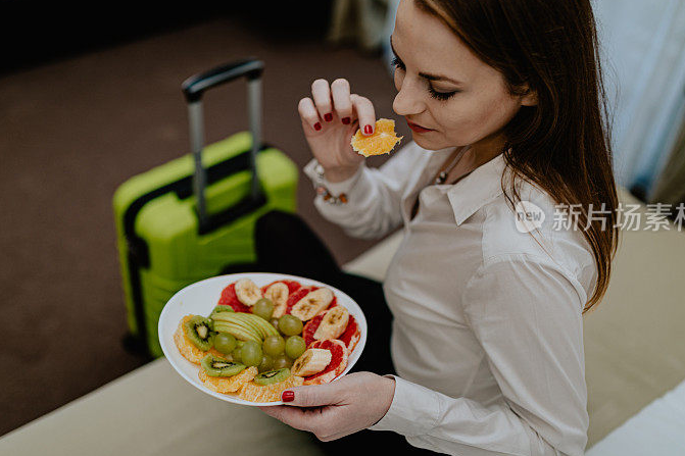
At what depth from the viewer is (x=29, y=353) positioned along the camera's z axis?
2.07 m

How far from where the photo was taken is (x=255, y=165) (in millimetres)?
1824

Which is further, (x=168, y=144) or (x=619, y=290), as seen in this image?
(x=168, y=144)

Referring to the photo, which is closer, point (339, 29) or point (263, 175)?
point (263, 175)

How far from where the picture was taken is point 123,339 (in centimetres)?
214

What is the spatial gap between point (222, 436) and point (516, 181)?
76cm

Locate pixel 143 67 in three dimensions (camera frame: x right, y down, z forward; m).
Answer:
(-0.86, -0.69, 3.16)

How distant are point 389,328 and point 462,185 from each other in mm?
452

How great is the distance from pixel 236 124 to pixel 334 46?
828 mm

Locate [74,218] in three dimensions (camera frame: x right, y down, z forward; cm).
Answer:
(-91, -3, 247)

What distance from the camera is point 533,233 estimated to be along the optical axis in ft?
3.59

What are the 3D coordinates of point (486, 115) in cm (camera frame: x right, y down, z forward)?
(21, -16, 106)

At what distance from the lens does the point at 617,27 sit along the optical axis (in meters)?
2.56

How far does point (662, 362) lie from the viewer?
170 centimetres

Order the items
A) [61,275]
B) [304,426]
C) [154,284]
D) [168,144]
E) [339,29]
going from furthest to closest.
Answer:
1. [339,29]
2. [168,144]
3. [61,275]
4. [154,284]
5. [304,426]

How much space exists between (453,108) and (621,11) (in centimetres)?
177

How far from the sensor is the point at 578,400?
3.63ft

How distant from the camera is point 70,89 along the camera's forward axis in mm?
3006

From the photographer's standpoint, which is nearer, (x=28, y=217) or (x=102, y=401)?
(x=102, y=401)

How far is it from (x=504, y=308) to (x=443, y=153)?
453 mm

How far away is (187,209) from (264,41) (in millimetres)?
1841

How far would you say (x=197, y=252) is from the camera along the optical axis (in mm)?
1816

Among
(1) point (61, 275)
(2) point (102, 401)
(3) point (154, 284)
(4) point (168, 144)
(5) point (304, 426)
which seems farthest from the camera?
(4) point (168, 144)
